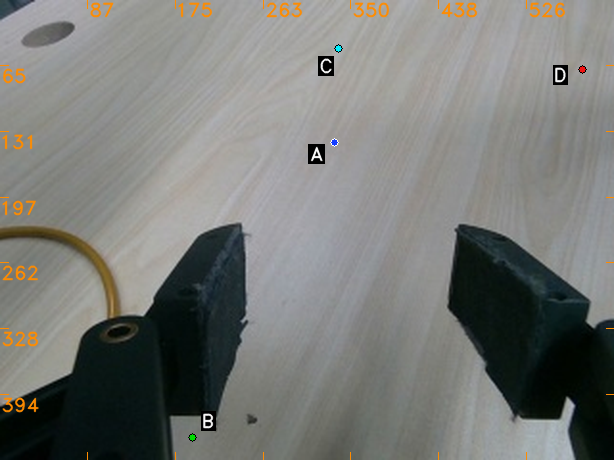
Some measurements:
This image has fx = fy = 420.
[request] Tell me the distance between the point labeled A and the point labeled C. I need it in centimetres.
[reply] 11.1
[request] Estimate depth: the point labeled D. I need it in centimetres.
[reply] 27.8
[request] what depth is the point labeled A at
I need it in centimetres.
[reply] 25.7
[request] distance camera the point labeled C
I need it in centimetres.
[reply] 32.4
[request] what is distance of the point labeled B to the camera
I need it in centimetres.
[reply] 16.0
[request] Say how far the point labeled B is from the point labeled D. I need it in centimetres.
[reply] 32.1
